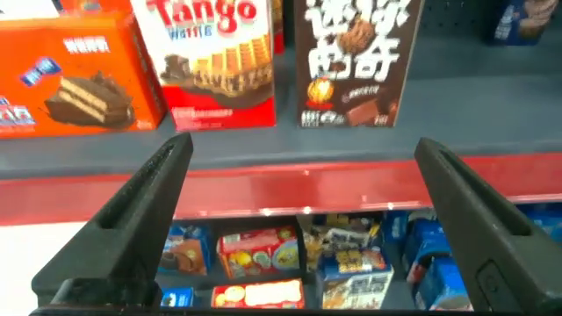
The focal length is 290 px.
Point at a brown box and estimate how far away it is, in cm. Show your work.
Location: (356, 34)
Opposite edges: (296, 63), (407, 63)
Span in the image = 407 − 296 = 111 px
Actual span ≈ 8.8 cm
Distance = focal length × actual span ÷ span in the image = 290 × 8.8 ÷ 111 = 23.0 cm
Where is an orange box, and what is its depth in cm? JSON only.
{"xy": [81, 89], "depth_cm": 25.8}
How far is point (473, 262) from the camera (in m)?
0.087
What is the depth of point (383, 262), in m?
0.437
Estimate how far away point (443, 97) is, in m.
0.311
